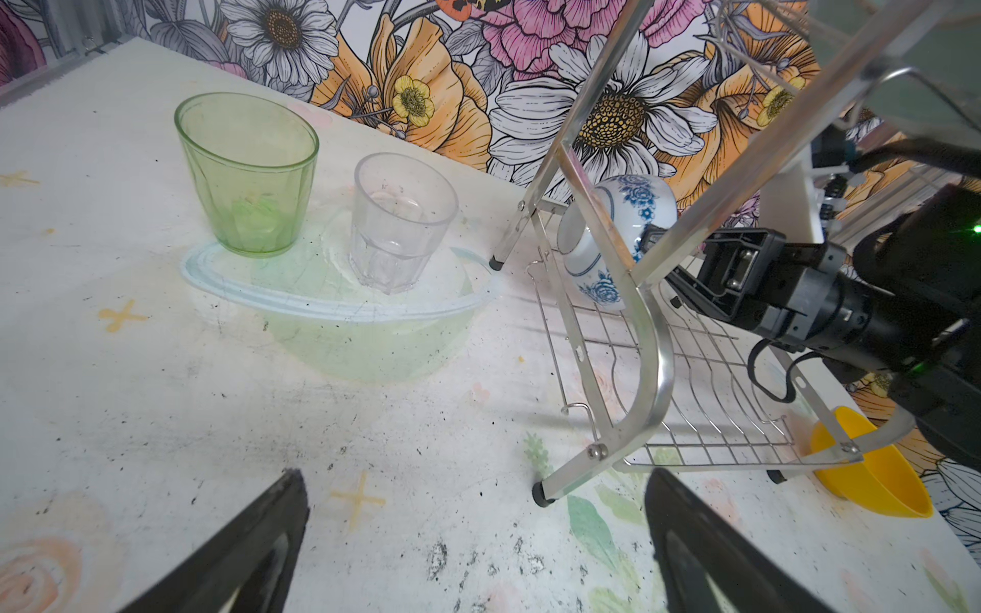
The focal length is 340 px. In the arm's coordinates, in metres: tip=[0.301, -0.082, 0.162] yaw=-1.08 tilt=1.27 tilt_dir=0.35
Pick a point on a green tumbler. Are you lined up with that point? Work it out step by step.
Green tumbler: at (250, 143)
Spot straight below the gripper: (369, 578)
Gap right in the picture ≈ -0.155 m
Gap up in the picture ≈ 0.243 m
Picture right, in the arm's axes = (cos(yaw), sin(yaw)) = (cos(-1.08), sin(-1.08)) = (0.471, -0.882)
Picture up, in the arm's axes = (-sin(yaw), cos(yaw)) = (0.882, 0.471)
Move = gap right * picture right + gap up * picture up = -0.155 * (0.471, -0.882) + 0.243 * (0.882, 0.471) = (0.141, 0.251) m
Goal = tip + move = (0.301, -0.082) + (0.141, 0.251) = (0.442, 0.169) m
Length of the move = sqrt(0.141^2 + 0.251^2) = 0.288 m
Lined up (within 0.02 m)? 0.288 >= 0.02, so no
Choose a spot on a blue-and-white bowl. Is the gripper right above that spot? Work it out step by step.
Blue-and-white bowl: at (635, 196)
Spot straight below the gripper: (369, 578)
Gap right in the picture ≈ 0.133 m
Gap up in the picture ≈ 0.211 m
Picture right, in the arm's axes = (cos(yaw), sin(yaw)) = (cos(-1.08), sin(-1.08)) = (0.471, -0.882)
Picture up, in the arm's axes = (-sin(yaw), cos(yaw)) = (0.882, 0.471)
Move = gap right * picture right + gap up * picture up = 0.133 * (0.471, -0.882) + 0.211 * (0.882, 0.471) = (0.249, -0.018) m
Goal = tip + move = (0.301, -0.082) + (0.249, -0.018) = (0.550, -0.100) m
Length of the move = sqrt(0.249^2 + (-0.018)^2) = 0.250 m
Lined up (within 0.02 m)? 0.250 >= 0.02, so no
